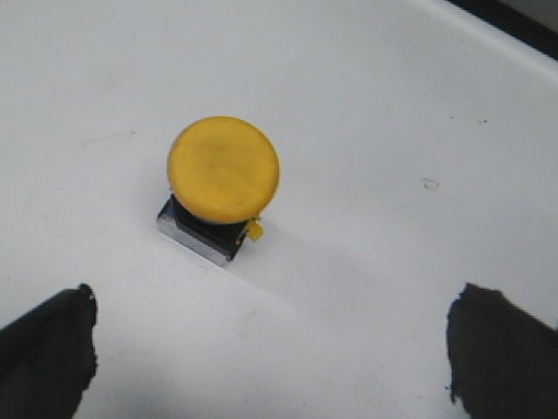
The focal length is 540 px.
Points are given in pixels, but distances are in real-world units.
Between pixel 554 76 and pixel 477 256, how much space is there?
12.9cm

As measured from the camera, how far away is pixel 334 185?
0.266 metres

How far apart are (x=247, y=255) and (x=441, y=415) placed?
0.111m

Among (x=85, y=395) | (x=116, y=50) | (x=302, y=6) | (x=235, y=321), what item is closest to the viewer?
(x=85, y=395)

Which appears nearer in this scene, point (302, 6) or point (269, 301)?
point (269, 301)

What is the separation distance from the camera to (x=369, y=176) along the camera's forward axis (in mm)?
271

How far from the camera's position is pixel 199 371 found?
226 mm

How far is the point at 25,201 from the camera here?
0.762 feet

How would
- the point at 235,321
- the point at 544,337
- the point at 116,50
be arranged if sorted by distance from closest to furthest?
the point at 544,337, the point at 235,321, the point at 116,50

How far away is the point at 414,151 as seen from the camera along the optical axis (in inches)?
11.07

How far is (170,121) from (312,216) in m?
0.082

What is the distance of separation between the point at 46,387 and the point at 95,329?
14.4cm

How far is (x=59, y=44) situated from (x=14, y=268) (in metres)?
0.110

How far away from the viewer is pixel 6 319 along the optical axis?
216 millimetres

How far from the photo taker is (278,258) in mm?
249

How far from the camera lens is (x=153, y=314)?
9.03 inches

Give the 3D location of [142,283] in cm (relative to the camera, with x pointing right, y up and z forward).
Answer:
(-5.9, -3.2, 23.2)

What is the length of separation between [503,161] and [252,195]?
17.4 cm

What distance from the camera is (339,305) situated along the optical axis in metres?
0.247

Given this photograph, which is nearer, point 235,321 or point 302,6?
point 235,321

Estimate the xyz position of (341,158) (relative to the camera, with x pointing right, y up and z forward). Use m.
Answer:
(0.032, 0.026, 0.271)

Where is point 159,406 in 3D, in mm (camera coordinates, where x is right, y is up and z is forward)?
(-48, -79, 219)
